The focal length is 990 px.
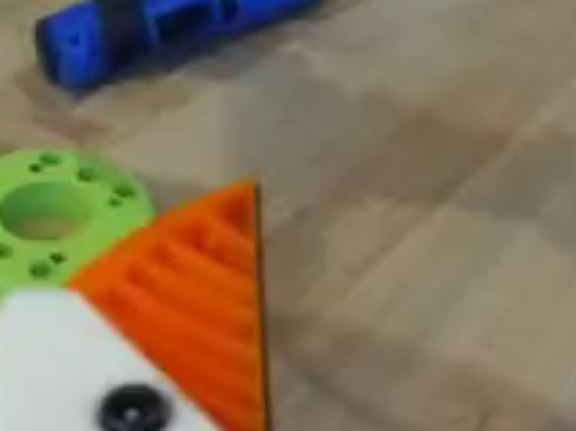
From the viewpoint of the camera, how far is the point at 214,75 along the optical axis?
0.528 meters

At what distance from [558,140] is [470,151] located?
2.01 inches

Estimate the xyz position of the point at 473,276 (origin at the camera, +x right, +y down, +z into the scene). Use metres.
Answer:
(0.080, 0.026, 0.430)

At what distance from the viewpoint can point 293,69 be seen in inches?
21.36

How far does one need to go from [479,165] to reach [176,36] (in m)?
0.170

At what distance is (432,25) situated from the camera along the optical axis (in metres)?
0.600

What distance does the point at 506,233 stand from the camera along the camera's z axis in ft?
1.496

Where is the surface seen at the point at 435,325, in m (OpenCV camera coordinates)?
(0.059, 0.044, 0.405)

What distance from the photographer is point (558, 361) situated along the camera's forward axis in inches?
15.68

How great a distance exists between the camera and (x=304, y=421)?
36.0cm

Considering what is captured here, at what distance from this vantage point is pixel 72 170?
421 millimetres

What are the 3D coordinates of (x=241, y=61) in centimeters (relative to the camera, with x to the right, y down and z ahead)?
(-2.5, -8.5, 54.1)

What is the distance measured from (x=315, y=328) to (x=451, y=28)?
27.3 centimetres

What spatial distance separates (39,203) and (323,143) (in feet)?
0.482

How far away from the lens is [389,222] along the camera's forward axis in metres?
0.451

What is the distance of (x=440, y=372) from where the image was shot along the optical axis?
38.5 centimetres
